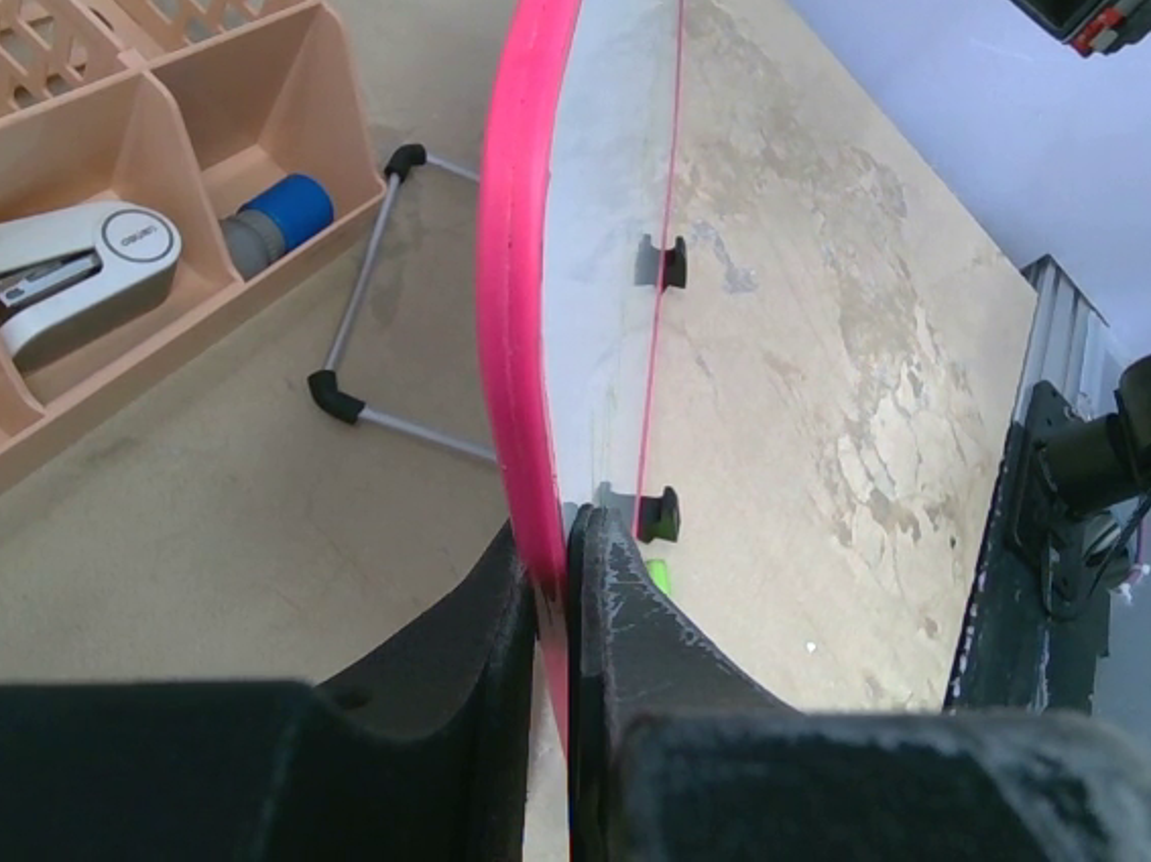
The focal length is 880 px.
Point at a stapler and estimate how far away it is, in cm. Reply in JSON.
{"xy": [70, 271], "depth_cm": 26.7}
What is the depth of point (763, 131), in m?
0.661
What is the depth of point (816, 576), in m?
0.484
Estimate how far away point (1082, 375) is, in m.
0.808
